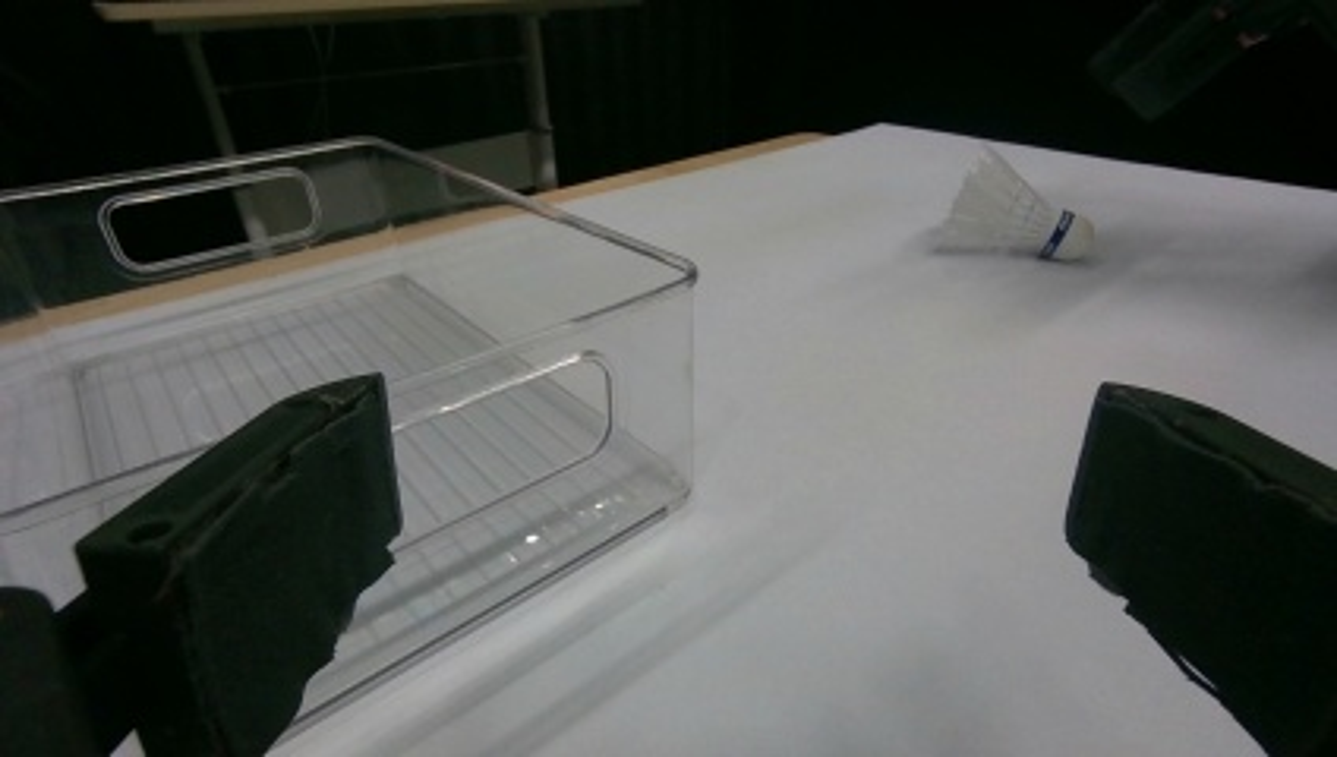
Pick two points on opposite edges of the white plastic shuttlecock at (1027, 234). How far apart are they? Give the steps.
Actual size: about 7.2 cm
Endpoints: (960, 194), (1071, 260)
Size in the image = sqrt((1071 - 960)^2 + (260 - 194)^2) = 129 px
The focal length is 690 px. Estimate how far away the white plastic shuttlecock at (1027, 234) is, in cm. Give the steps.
Depth = focal length * actual size / size in the image = 690 * 7.2 / 129 = 38.5 cm
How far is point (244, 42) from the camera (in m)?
1.518
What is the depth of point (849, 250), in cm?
40.6
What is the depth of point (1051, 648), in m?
0.172
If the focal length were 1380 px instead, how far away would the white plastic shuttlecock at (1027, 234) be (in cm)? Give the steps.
Depth = focal length * actual size / size in the image = 1380 * 7.2 / 129 = 77.0 cm
